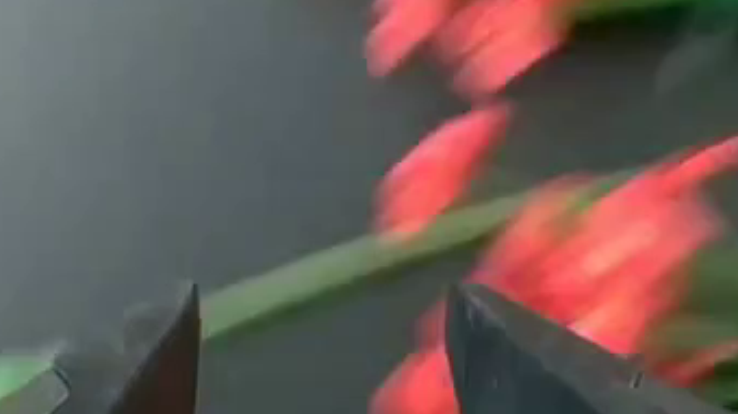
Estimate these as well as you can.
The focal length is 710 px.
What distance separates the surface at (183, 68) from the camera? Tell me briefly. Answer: The depth is 0.275 m.
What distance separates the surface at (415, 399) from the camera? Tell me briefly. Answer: The depth is 0.221 m.
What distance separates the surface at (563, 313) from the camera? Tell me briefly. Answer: The depth is 0.195 m.
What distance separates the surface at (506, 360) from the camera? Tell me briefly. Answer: The depth is 0.087 m.
